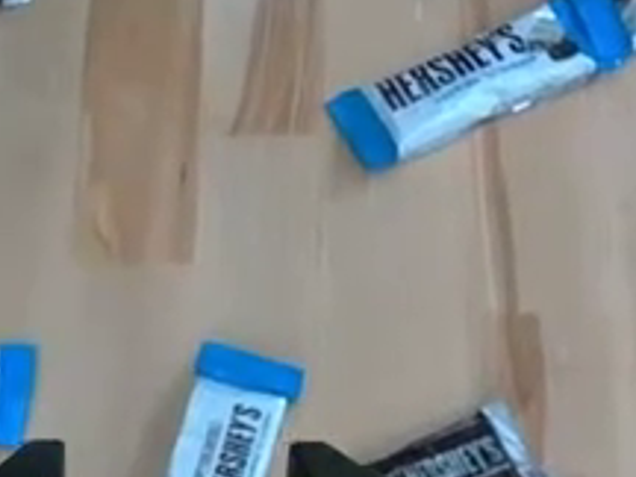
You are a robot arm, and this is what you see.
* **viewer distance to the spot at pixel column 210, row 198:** 33.3 centimetres
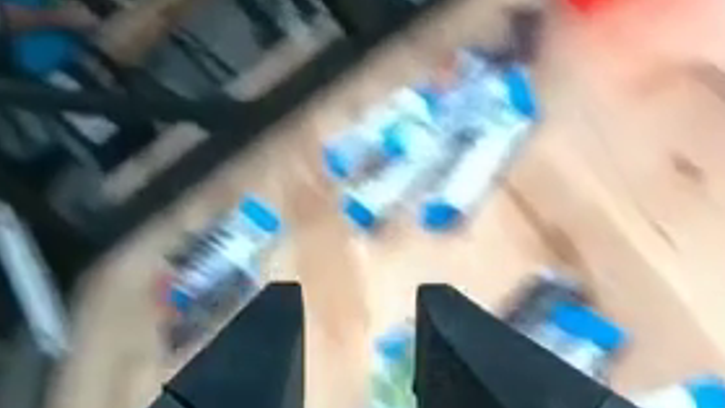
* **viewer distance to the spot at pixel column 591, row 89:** 48.3 centimetres
